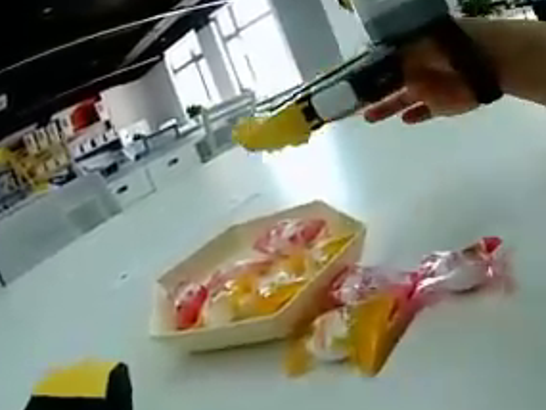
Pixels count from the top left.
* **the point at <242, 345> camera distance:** 30.1 cm.
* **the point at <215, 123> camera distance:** 302.8 cm.
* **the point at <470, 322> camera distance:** 21.4 cm.
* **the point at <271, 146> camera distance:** 30.9 cm.
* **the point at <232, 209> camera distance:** 67.6 cm.
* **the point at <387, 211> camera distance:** 41.1 cm.
